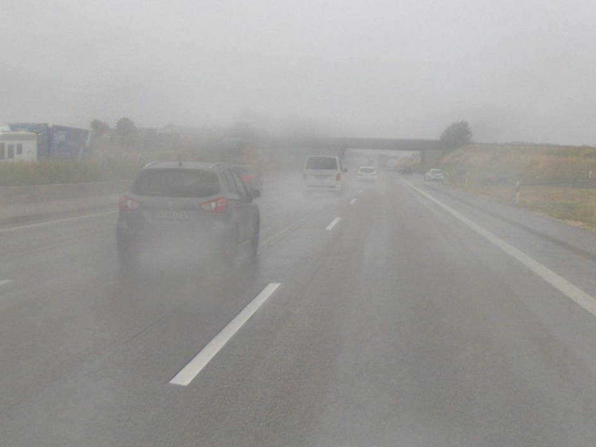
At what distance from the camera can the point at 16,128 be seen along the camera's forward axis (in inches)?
2095

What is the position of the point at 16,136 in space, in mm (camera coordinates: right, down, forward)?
(-13339, -4045, 51237)

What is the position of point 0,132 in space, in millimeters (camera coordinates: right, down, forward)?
(-14134, -4212, 51477)

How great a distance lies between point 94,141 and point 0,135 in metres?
39.0

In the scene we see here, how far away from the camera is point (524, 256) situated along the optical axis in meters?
17.4

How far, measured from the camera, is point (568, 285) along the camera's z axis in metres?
13.0

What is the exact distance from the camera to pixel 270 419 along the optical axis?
628 cm

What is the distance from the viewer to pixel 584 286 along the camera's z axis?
12.8m

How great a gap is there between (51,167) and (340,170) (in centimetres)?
1761

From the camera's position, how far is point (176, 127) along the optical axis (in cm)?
1368

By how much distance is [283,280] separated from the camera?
1367 centimetres

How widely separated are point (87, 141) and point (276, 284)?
2.97m

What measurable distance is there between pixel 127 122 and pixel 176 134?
62cm

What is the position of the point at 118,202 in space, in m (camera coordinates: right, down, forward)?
(-2.28, -0.27, 13.63)

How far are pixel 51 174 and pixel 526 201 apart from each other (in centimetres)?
2141

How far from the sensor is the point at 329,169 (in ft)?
156

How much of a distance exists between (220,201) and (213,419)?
7695 mm

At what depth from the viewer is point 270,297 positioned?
39.3 feet
